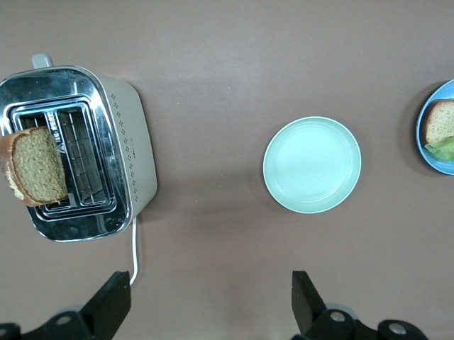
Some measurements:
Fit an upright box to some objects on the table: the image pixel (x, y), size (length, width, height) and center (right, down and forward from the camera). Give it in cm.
- blue plate: [311, 165], [19.5, 19.3, 1.7], [17.5, -0.8, 56.7] cm

